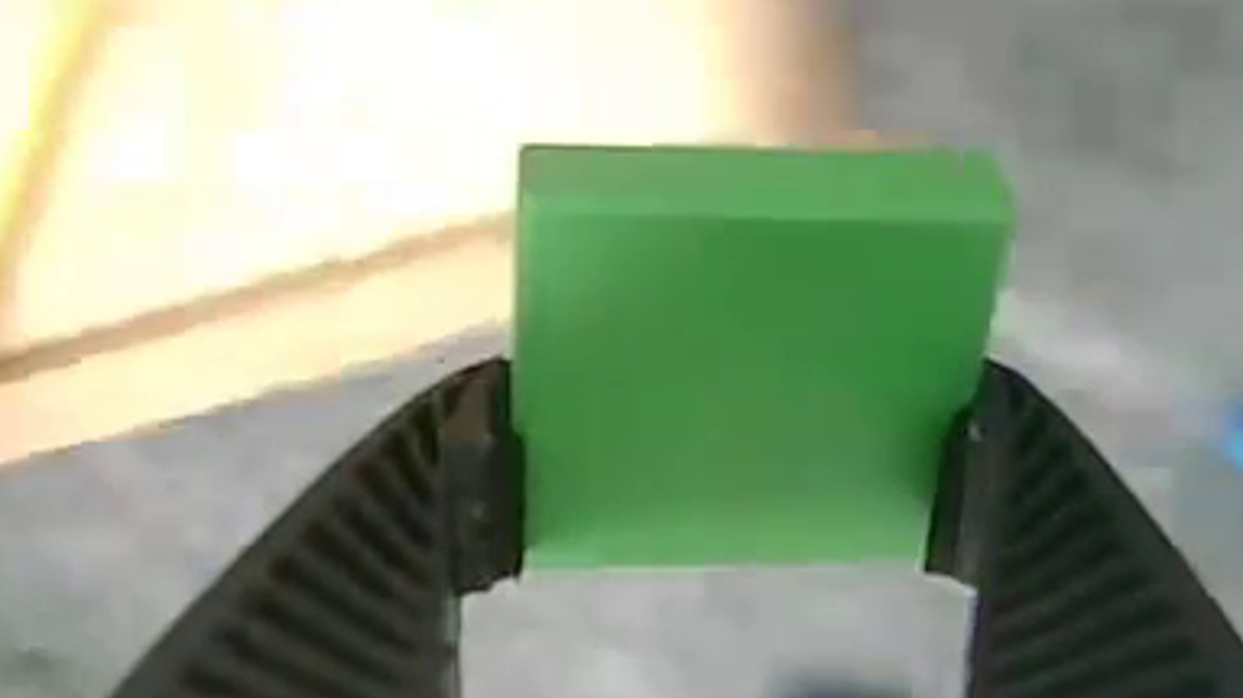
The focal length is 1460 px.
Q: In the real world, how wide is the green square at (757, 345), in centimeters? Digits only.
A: 3.7
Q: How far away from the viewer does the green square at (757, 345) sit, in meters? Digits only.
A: 0.114
